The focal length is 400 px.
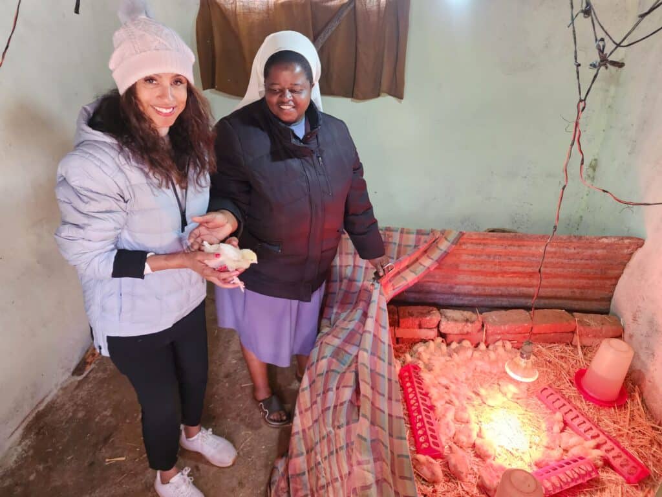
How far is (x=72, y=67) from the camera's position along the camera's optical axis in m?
2.28

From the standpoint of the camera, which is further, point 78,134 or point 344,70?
point 344,70

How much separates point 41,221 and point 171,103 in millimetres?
1376

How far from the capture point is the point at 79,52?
2311 millimetres

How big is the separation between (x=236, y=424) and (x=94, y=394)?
0.92 m

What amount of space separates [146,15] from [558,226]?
3.29 metres

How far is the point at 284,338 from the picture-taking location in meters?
2.11

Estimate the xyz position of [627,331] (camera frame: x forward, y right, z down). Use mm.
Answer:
(2496, 1836, 510)

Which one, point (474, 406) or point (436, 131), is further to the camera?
point (436, 131)

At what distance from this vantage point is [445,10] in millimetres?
2857

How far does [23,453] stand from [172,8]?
119 inches

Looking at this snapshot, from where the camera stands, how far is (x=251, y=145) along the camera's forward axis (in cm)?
168

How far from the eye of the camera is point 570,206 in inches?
130

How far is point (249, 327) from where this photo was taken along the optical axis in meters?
2.11

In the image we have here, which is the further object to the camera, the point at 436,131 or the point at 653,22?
the point at 436,131

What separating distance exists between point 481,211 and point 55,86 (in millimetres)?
3124

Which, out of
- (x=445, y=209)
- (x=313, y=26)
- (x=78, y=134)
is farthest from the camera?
(x=445, y=209)

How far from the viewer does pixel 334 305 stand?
7.48ft

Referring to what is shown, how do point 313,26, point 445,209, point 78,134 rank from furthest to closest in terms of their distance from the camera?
point 445,209, point 313,26, point 78,134

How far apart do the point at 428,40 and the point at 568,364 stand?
7.90 ft

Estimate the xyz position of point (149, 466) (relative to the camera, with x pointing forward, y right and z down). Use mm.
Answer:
(2078, -938, 1125)

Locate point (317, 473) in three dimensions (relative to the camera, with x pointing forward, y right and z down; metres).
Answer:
(1.70, -0.06, 0.95)

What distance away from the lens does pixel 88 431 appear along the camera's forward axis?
88.6 inches
